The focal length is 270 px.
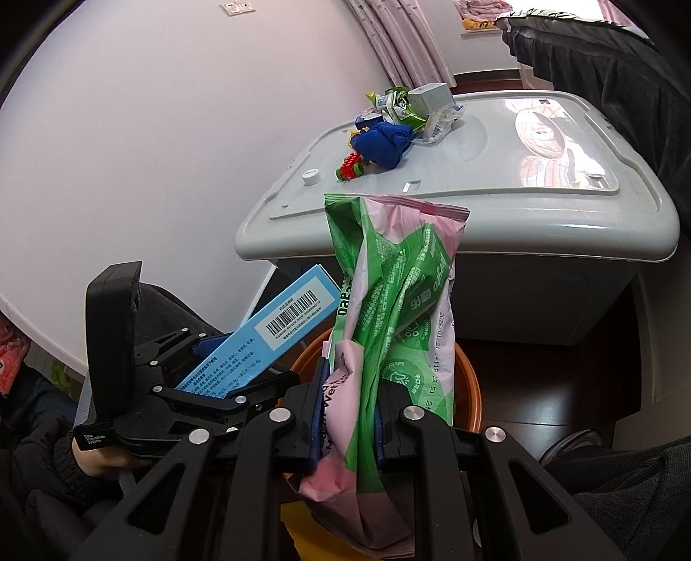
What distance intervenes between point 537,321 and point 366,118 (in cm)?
45.2

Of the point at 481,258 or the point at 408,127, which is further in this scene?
the point at 408,127

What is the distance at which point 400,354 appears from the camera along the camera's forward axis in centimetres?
10.8

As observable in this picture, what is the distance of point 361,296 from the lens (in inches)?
4.17

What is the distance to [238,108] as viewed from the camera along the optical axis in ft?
2.07

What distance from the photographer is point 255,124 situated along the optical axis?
704 millimetres

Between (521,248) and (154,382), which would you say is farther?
(521,248)

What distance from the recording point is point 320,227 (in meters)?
0.32

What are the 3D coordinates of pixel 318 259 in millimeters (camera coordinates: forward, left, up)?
(377, 42, 56)

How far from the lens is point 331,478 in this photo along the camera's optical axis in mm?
69

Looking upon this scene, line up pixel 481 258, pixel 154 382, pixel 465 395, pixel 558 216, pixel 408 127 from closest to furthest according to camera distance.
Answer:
1. pixel 154 382
2. pixel 558 216
3. pixel 465 395
4. pixel 481 258
5. pixel 408 127

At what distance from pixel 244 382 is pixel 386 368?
3.60 inches

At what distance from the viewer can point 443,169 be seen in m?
0.28

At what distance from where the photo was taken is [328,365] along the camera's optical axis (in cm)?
10.7

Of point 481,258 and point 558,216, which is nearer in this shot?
point 558,216

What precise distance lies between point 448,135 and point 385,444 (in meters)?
0.42

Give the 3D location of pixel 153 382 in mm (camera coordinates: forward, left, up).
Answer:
(125, 120, -52)

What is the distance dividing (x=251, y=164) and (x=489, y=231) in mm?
762

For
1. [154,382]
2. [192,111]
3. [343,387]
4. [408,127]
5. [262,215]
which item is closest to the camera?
[343,387]

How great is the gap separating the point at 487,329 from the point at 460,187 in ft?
0.89

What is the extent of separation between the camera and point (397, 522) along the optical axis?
0.226 feet

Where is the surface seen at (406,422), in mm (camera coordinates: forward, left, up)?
(71, -17, -36)

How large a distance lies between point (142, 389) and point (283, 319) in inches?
3.97
